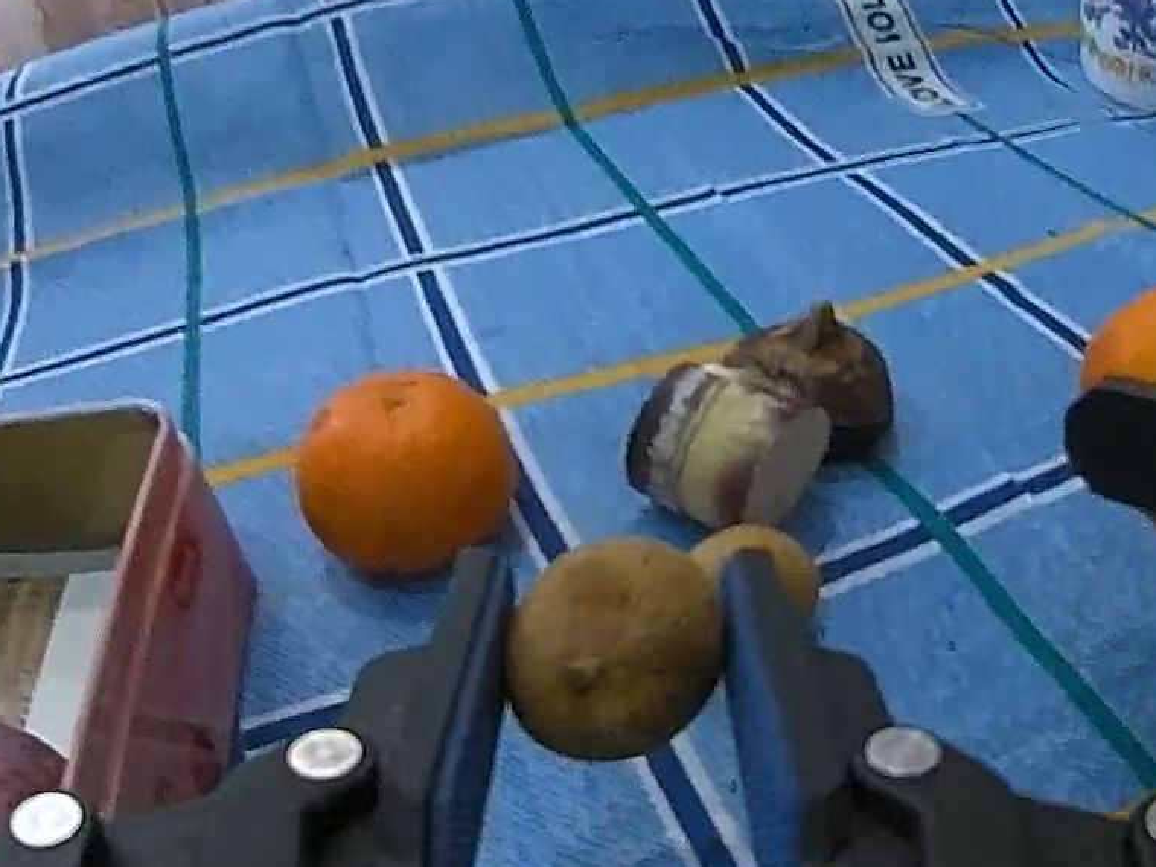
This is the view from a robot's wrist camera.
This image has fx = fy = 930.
Suppose a gust pushed the brown fruit @ (620, 637) rightward in the camera's view. Would that bring it nearer to the small orange fruit @ (408, 459) side to side?
no
In 'from the camera, the brown fruit @ (620, 637) is on the ___ of the small orange fruit @ (408, 459)', which option is incorrect, left or right?
left
If you swept your eyes up from the bottom edge of the picture, which of the brown fruit @ (620, 637) or the small orange fruit @ (408, 459) would you come to first?
the brown fruit
